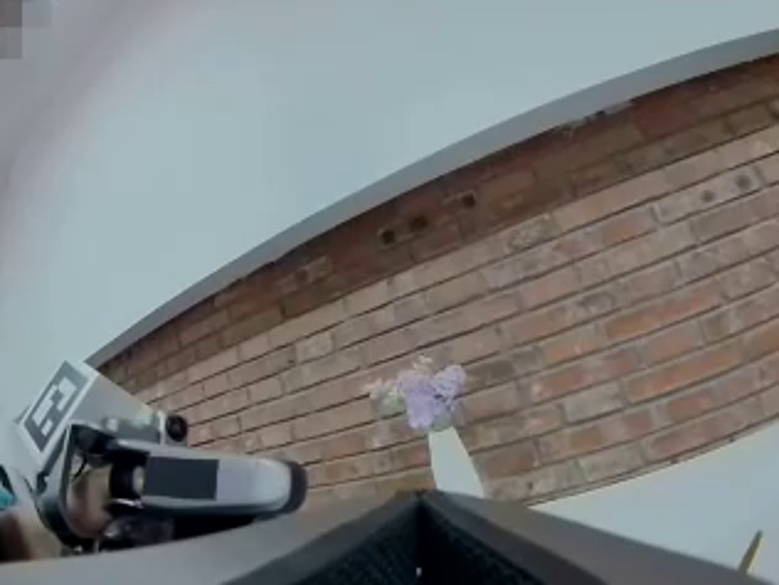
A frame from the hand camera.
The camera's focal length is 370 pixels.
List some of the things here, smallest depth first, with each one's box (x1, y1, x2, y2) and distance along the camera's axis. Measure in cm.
1. purple flower: [367, 358, 466, 432], 60.6 cm
2. white vase: [426, 427, 483, 496], 62.8 cm

